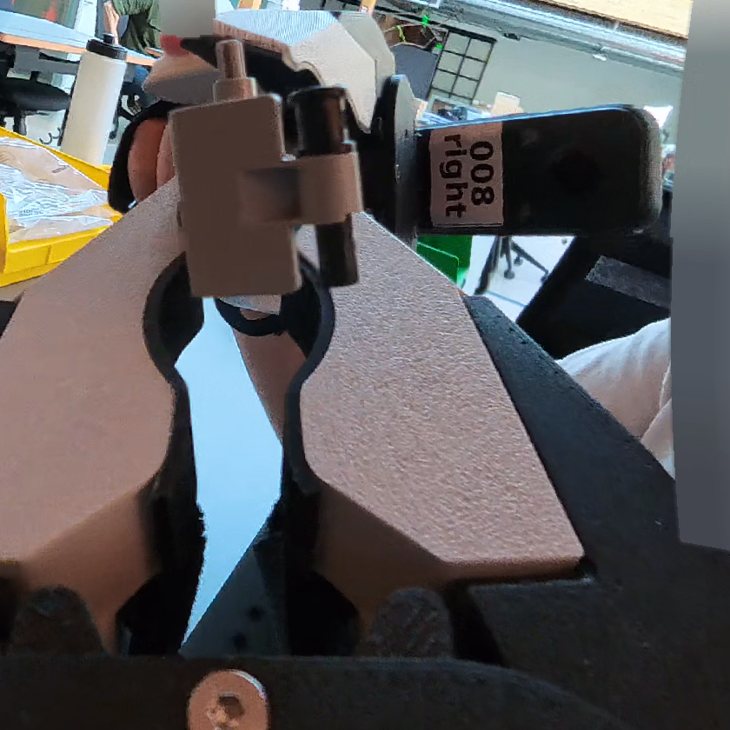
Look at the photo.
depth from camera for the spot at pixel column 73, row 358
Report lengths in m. 0.083 m
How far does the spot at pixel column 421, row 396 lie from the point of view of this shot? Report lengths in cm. 8.5 cm
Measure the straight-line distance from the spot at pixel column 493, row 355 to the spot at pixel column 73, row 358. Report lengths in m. 0.052 m
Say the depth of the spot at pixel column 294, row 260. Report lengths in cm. 9.1 cm
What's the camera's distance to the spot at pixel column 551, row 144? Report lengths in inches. 9.8 in
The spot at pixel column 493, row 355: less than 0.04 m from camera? no
